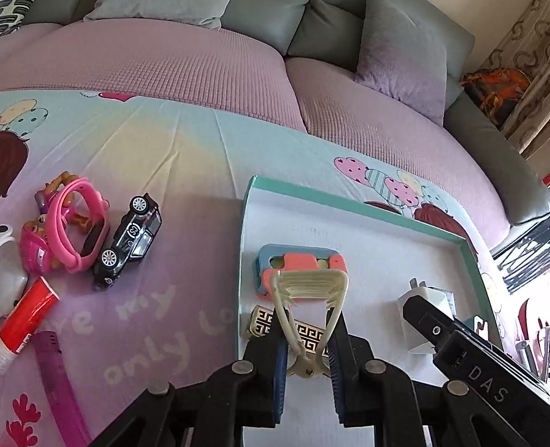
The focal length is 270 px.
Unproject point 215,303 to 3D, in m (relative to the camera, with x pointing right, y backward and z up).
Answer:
(-0.041, -0.177, -0.054)

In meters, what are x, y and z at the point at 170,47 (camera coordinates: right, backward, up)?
(-0.209, -0.418, 0.341)

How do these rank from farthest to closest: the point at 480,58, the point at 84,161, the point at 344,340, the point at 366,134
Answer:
the point at 480,58 > the point at 366,134 > the point at 84,161 > the point at 344,340

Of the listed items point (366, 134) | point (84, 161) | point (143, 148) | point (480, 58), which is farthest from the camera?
point (480, 58)

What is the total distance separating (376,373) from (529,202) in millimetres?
1005

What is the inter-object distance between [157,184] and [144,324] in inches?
4.68

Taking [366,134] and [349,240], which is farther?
[366,134]

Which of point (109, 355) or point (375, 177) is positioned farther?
point (375, 177)

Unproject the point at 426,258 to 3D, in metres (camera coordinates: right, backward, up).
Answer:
(0.178, -0.283, -0.039)

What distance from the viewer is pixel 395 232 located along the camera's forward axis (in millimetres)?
278

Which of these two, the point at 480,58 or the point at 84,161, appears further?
the point at 480,58

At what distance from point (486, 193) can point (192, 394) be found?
86.5cm

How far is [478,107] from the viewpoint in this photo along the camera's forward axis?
97.2 cm

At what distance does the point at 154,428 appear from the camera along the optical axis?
0.157 ft

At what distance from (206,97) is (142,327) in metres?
0.325

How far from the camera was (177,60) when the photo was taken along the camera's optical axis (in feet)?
1.286

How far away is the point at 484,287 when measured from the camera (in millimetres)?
254

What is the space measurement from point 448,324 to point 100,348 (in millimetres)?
208

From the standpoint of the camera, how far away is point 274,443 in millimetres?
127

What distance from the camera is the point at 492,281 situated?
31.4 cm

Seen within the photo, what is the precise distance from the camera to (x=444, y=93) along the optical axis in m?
0.774

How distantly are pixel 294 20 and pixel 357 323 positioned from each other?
2.995 feet

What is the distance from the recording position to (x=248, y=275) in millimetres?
196
